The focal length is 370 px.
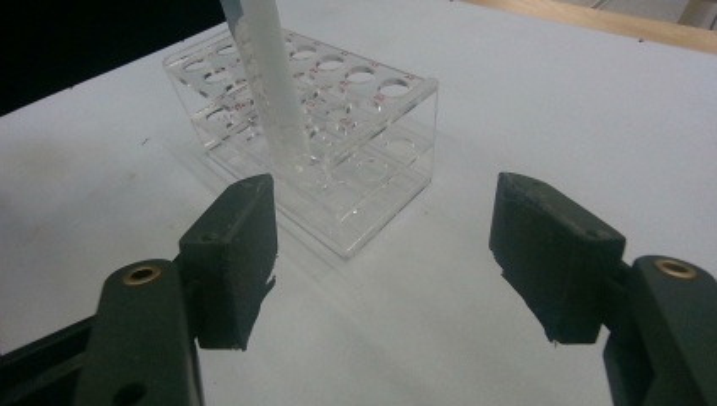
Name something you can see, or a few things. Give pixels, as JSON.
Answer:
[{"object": "clear plastic rack", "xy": [355, 127]}]

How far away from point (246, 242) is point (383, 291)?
0.122m

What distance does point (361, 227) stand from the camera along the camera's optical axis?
0.217m

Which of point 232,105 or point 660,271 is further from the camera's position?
point 232,105

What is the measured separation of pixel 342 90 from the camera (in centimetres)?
19.4

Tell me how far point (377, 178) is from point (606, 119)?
0.187 m

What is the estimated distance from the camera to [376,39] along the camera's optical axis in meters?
0.379

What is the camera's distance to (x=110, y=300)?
63 millimetres

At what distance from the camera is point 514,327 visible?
17.2 cm

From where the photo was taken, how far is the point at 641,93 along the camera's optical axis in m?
0.281

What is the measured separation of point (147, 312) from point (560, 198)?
86 mm

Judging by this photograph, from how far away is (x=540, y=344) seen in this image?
0.166 metres

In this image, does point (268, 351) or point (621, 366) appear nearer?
point (621, 366)

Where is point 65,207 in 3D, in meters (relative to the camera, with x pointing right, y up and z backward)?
(-0.205, -0.003, -0.255)

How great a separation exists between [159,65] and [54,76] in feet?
0.629

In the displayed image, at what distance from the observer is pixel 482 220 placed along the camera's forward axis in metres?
0.216

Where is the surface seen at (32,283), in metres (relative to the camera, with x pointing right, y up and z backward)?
(-0.191, -0.047, -0.215)
